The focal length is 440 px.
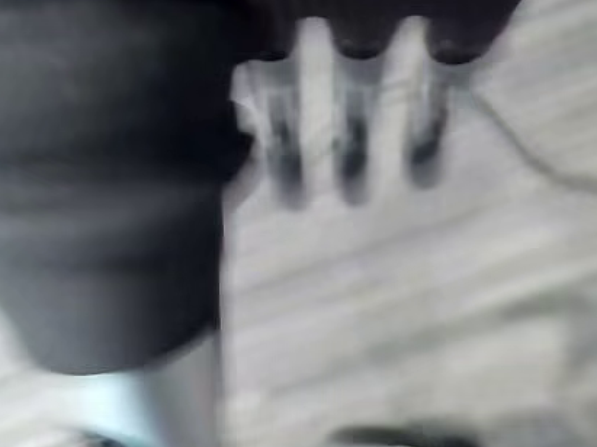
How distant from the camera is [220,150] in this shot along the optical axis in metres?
0.13

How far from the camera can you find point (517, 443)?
45.3 centimetres

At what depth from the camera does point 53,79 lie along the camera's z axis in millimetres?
126

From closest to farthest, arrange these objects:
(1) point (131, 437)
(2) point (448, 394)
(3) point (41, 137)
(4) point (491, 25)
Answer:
(4) point (491, 25), (3) point (41, 137), (1) point (131, 437), (2) point (448, 394)

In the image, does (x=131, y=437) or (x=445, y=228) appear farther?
(x=445, y=228)

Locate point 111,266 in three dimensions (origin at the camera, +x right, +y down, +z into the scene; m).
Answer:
(-0.060, 0.014, 0.148)

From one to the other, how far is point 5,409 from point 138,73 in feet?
2.36

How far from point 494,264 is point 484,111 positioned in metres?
0.21

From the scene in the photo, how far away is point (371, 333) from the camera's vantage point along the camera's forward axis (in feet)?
1.74

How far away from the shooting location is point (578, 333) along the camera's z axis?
46.5 centimetres

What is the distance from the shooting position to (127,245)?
0.14 metres

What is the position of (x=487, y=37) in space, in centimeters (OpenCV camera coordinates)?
(4.6, -4.5, 10.5)

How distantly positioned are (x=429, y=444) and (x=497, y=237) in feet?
0.84

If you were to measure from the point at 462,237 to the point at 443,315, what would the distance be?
10.1 cm

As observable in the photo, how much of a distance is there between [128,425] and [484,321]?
41.4 cm

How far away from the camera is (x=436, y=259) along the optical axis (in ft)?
1.75

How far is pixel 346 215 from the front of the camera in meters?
0.58

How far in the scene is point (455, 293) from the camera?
51.5 cm

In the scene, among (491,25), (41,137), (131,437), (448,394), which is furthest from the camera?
(448,394)

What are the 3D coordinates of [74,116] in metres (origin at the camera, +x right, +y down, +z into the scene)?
(-0.060, -0.029, 0.127)

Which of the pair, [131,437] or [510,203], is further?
[510,203]

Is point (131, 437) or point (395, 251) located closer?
point (131, 437)
